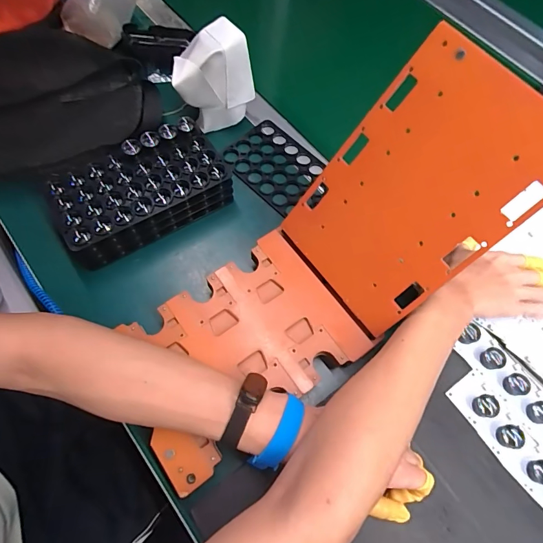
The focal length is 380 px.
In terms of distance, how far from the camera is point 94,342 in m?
0.314

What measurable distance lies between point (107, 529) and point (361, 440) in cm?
40.4

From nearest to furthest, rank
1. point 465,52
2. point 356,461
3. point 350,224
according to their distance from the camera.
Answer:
point 356,461, point 465,52, point 350,224

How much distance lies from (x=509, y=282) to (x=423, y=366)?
0.170 metres

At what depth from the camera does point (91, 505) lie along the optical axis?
1.629ft

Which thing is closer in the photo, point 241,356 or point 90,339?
point 90,339

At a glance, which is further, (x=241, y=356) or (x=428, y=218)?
(x=241, y=356)

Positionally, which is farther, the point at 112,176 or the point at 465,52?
the point at 112,176

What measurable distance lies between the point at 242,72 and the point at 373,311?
0.338m

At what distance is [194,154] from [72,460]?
0.456 meters

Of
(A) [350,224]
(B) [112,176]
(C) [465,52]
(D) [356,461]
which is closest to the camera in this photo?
(D) [356,461]

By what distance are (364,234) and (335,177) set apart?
0.064m

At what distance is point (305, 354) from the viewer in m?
0.385

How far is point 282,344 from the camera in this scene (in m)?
0.387

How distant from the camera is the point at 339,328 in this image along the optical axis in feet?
1.299

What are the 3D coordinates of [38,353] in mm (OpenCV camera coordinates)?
(-186, 66, 299)

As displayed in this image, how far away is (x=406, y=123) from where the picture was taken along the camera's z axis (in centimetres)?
32.6

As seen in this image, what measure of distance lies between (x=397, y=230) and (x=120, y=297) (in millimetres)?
316

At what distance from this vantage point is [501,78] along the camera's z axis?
283mm

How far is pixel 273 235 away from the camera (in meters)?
0.432

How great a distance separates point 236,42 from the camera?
443mm

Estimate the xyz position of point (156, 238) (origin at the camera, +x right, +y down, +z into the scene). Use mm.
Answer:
(-142, -40, 462)

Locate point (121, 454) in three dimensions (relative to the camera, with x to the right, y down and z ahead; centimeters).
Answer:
(-21.8, 26.7, 54.8)
